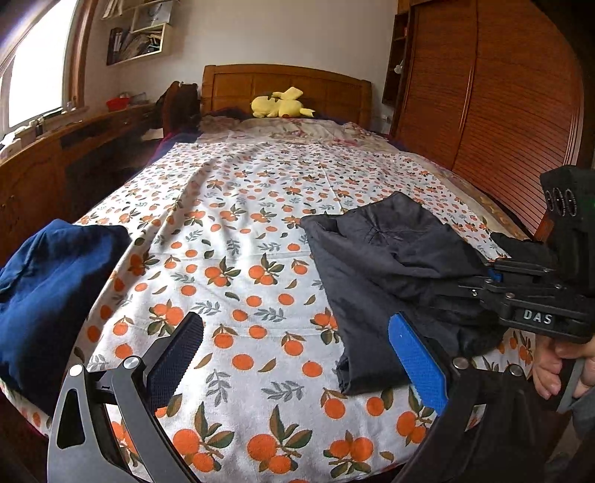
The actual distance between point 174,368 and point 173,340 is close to 12 mm.
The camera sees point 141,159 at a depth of 947 mm.
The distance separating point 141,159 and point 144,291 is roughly 1064 mm.
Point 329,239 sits 340 mm from the camera.
